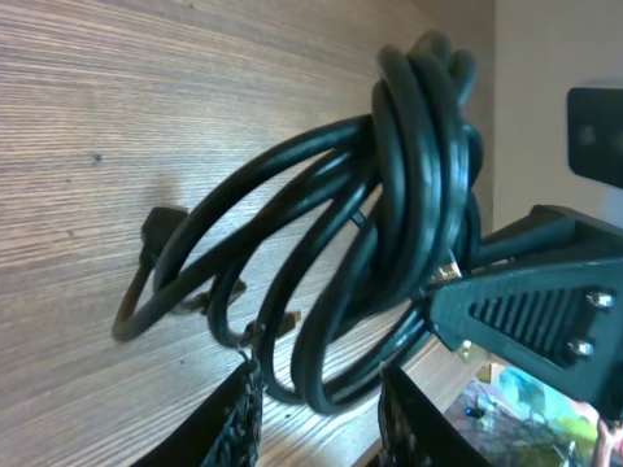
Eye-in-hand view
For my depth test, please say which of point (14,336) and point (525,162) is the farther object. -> point (525,162)
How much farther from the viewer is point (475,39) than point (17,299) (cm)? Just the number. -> 48.4
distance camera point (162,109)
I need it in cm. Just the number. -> 30.0
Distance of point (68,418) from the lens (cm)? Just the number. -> 26.4
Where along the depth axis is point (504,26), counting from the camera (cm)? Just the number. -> 78.5
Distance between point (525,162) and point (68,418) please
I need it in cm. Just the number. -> 81.8
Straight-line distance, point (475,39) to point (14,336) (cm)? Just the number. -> 77.5
